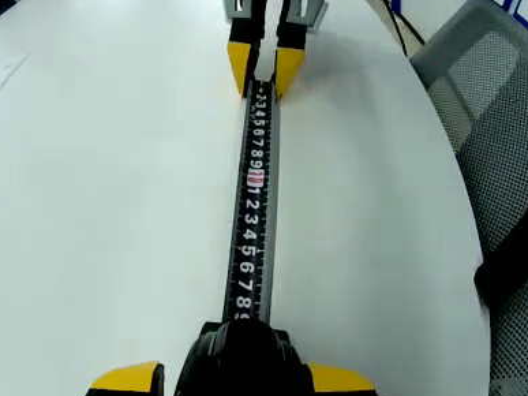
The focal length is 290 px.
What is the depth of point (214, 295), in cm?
17.4
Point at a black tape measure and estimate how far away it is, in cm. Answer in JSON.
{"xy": [251, 264], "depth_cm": 17.5}
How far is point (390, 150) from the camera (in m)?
0.223
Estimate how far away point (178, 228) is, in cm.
19.0
